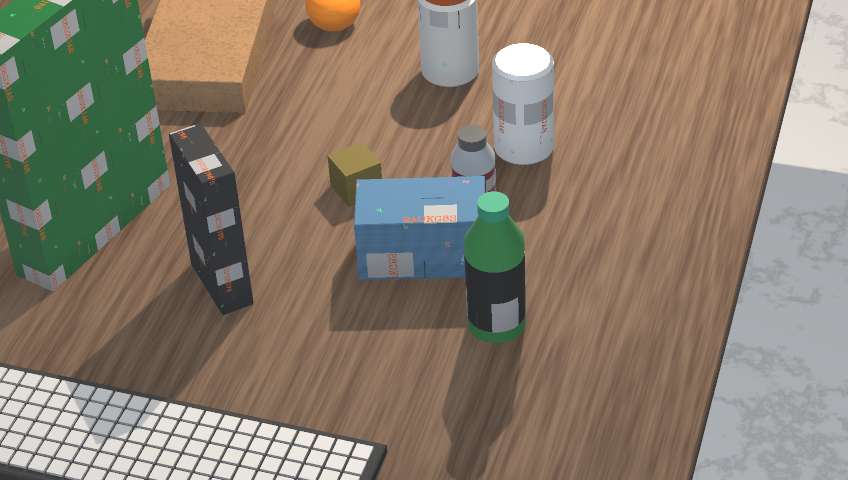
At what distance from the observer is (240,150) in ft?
6.92

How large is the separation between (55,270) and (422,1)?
0.51 m

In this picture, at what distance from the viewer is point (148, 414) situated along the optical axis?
5.867 ft

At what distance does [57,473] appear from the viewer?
173.8 centimetres

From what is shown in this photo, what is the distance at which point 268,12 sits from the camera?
2.27 metres

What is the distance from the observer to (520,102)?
6.576ft

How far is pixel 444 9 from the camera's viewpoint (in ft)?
6.89

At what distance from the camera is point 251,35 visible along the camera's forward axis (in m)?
2.20

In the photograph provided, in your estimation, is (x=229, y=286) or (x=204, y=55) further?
(x=204, y=55)

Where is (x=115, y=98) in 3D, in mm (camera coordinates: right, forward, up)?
(-316, 1928, 145)

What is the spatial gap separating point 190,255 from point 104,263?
3.76 inches

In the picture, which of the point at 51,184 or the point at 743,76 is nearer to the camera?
the point at 51,184

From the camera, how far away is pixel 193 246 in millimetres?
1927

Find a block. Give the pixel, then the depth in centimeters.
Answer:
(352, 170), 200.6 centimeters

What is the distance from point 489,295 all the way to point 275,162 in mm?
380

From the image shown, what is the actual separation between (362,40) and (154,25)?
24.7 cm

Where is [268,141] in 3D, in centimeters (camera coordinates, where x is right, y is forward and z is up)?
(-17.5, 211.8, 11.1)

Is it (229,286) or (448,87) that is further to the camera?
(448,87)
